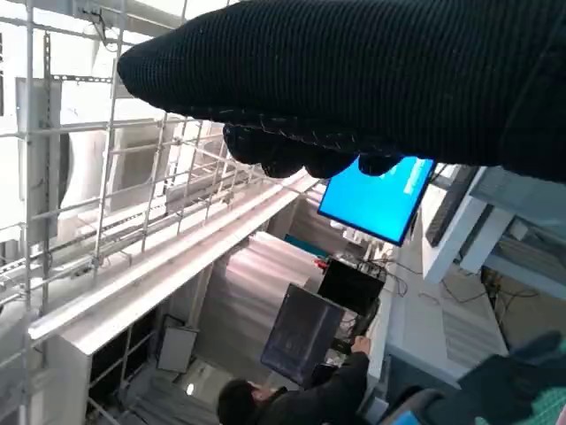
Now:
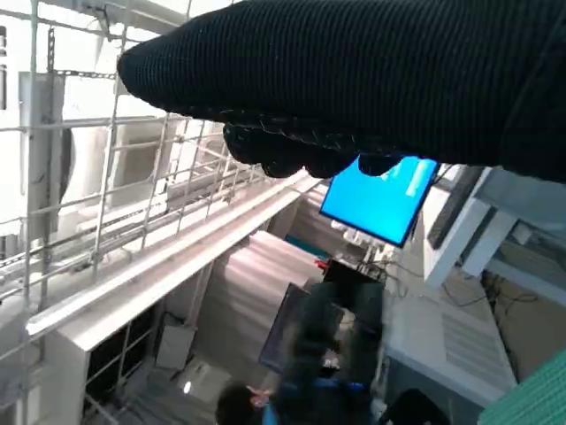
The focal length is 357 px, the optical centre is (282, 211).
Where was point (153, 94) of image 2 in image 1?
on the gripper
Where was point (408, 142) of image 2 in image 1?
on the gripper
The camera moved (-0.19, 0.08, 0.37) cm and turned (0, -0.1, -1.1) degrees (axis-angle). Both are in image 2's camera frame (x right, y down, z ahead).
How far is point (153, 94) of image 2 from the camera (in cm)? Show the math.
In image 1: it moves with the camera, so can't triangulate
Depth by eye ≈ 7.5 cm
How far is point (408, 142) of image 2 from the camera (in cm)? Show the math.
In image 1: it moves with the camera, so can't triangulate
Depth by eye ≈ 5.8 cm
